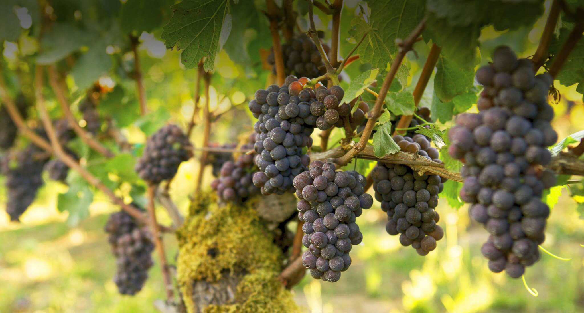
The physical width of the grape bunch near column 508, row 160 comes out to 3 inches.
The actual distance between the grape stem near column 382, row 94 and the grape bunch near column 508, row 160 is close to 5 inches.
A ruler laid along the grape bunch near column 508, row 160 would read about 6 inches.
